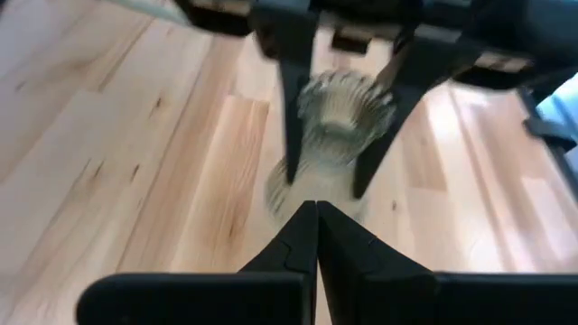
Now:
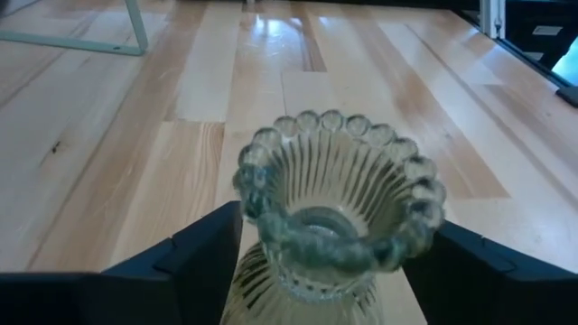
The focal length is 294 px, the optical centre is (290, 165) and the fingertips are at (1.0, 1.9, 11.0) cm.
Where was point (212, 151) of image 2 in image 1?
[258, 125]
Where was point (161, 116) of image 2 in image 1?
[226, 89]
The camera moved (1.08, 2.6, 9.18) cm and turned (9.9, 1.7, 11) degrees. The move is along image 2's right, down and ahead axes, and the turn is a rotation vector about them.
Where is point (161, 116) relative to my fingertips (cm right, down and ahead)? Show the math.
Same point in image 1: (226, 89)
Lens distortion: small
With the camera's turn undone = (226, 89) rotated by (-9.9, -1.7, -11) degrees = (210, 155)
Disparity in x = 210 - 161 = 49 px
Pixels from centre = 210 - 290 = -80 px
Depth = (focal length * move right - pixels from centre * move ahead) / disparity = (294 * 1.08 - (-80) * 9.18) / 49 = (317.52 - (-734.4)) / 49 = 1051.92 / 49 = 21.5 cm
Right of the camera = (x - centre x) * depth / focal length = (161 - 290) * 21.5 / 294 = -9.4 cm
Down from the camera = (y - centre y) * depth / focal length = (116 - 165) * 21.5 / 294 = -3.6 cm
From the fingertips = (right, down, depth) - fingertips = (-9.4, -3.6, 21.5) - (1.0, 1.9, 11.0) = (-10.4, -5.5, 10.5) cm
Between the fingers? no
